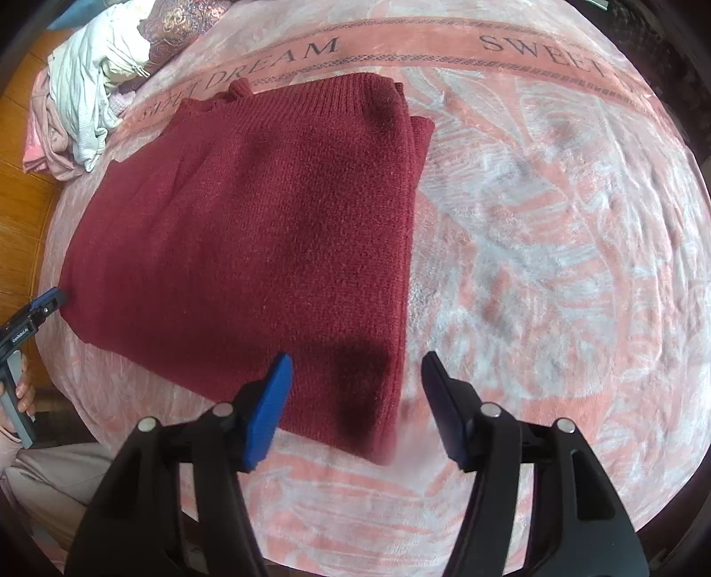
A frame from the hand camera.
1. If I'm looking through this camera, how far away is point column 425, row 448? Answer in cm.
The camera is 15.0 centimeters from point column 425, row 448.
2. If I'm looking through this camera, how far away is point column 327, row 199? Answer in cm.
The camera is 15.3 centimeters from point column 327, row 199.
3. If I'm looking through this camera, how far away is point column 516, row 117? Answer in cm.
The camera is 17.0 centimeters from point column 516, row 117.
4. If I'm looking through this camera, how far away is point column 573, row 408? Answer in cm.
The camera is 13.1 centimeters from point column 573, row 408.
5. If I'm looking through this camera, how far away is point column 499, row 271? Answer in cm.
The camera is 15.9 centimeters from point column 499, row 271.
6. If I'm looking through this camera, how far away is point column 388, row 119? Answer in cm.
The camera is 15.7 centimeters from point column 388, row 119.
